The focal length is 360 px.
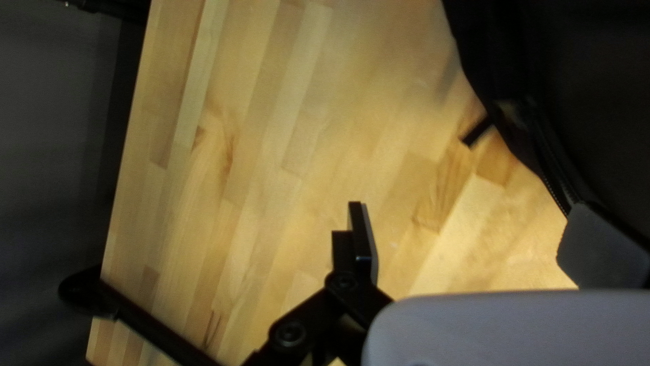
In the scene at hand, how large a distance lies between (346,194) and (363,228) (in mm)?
219

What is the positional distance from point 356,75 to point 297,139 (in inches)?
3.26

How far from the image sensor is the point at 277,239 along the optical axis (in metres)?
0.38

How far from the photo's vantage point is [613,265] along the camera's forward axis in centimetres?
12.4

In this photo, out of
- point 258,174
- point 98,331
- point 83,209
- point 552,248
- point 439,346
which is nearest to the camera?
point 439,346

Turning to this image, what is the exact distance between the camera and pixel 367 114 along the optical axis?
32.2 centimetres

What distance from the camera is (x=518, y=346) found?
6.9 centimetres

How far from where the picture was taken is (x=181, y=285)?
1.477 feet

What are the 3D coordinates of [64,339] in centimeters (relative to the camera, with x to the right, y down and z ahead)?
(-49.0, 28.4, 67.4)

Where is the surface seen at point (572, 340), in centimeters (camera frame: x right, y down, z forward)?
(4.9, 3.0, 7.0)

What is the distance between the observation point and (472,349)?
2.71 inches

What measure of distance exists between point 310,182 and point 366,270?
0.25 meters

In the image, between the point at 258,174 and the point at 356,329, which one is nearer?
the point at 356,329

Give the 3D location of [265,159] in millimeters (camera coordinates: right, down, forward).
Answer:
(-59, -31, 370)

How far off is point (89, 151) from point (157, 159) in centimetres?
22.4

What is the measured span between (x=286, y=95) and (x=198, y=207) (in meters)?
0.17

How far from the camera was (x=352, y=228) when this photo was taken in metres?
0.12

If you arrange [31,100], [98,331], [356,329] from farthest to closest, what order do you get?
[98,331], [31,100], [356,329]

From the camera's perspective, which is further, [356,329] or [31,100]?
[31,100]

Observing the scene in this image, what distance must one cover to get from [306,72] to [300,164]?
3.48 inches

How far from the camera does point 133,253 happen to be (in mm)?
473

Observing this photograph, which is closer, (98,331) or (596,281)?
(596,281)

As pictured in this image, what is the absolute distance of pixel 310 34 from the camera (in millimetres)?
329
